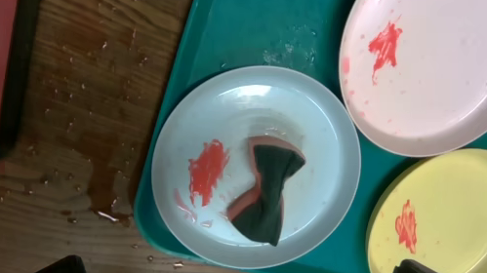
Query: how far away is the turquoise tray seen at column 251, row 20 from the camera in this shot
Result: About 26.1 cm.
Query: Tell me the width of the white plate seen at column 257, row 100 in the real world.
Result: Somewhere near 18.7 cm.
